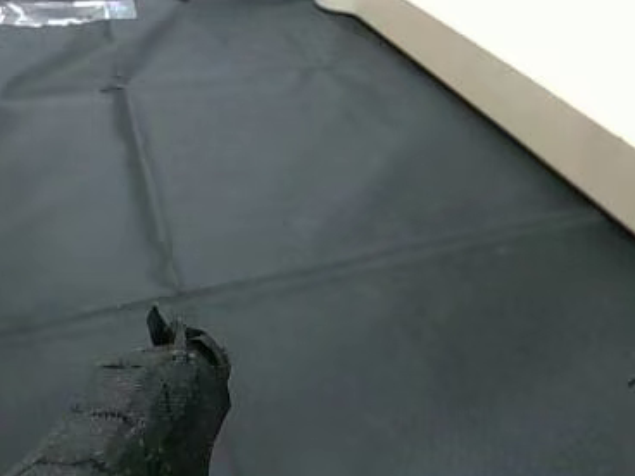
Of the spot at pixel <439, 233> and the spot at pixel <238, 62>, which has the smaller depth?
Answer:
The spot at pixel <439, 233>
Of the spot at pixel <556, 118> and the spot at pixel <418, 321>, which has the smaller depth?
Answer:
The spot at pixel <418, 321>
Give me the depth of the spot at pixel <601, 261>. I need it in inches.
Answer:
10 in
